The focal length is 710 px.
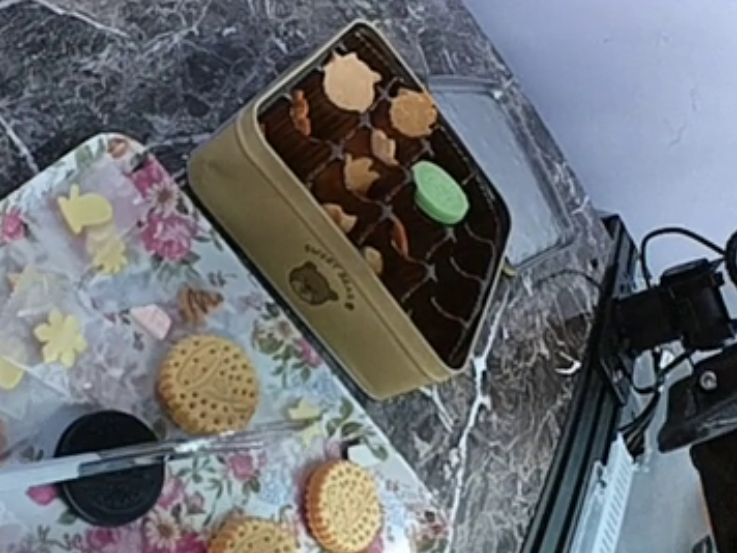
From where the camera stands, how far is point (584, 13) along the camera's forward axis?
806 mm

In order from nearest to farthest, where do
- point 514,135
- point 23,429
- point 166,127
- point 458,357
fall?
point 23,429, point 166,127, point 458,357, point 514,135

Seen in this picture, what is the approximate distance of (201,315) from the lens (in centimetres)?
32.7

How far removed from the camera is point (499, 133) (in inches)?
27.45

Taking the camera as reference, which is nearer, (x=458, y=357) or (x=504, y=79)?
(x=458, y=357)

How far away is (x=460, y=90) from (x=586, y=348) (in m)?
0.276

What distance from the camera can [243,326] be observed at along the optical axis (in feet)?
1.138

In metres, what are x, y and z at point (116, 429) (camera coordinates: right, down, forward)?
(-0.098, 0.060, 0.263)

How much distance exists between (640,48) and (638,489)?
19.77 inches

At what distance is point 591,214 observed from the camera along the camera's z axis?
83.0 centimetres

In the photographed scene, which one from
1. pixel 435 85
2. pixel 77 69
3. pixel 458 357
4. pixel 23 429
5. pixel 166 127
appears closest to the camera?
pixel 23 429

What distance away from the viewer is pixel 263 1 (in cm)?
48.3

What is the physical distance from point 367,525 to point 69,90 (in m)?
0.268

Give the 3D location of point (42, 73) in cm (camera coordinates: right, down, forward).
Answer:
(-15.7, -10.3, 31.5)

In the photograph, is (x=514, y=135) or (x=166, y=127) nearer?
(x=166, y=127)

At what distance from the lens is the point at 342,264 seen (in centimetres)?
35.7

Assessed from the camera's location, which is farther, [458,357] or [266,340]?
[458,357]

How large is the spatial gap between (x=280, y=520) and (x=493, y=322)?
0.280 metres

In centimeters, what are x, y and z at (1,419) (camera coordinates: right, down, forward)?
(-13.5, 5.2, 23.4)

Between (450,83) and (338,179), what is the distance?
30.6cm

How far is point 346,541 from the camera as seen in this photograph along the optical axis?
0.336 meters

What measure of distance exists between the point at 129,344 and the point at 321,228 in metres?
0.111

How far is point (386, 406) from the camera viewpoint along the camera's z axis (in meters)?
0.416
